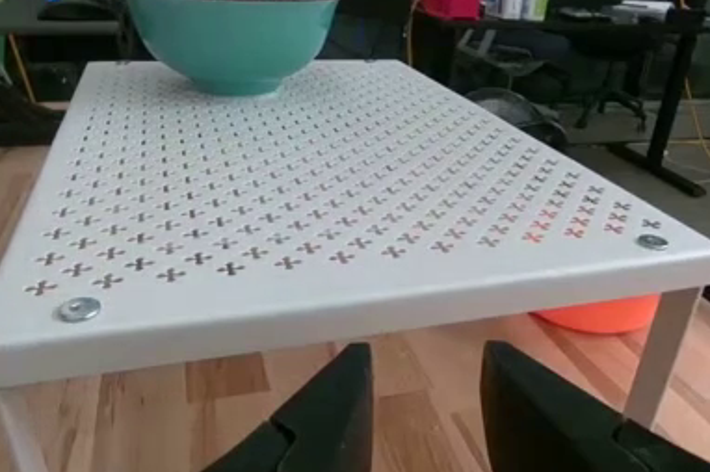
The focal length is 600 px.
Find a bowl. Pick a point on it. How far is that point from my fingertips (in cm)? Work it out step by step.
Where the fingertips would meet: pixel (434, 367), depth ≈ 10.9 cm
Bowl: pixel (235, 28), depth ≈ 28.9 cm
Ahead = object depth - fingertip depth = 28.9 - 10.9 = 18.0 cm
Right of the fingertips ≈ -7.8 cm
Down from the fingertips ≈ -13.2 cm
Straight-line distance = √(ahead² + right² + down²) = √(18.0² + (-7.8)² + (-13.2)²) = 23.6 cm
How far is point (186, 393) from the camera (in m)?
0.319
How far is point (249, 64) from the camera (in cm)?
30.9
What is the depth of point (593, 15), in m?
2.716
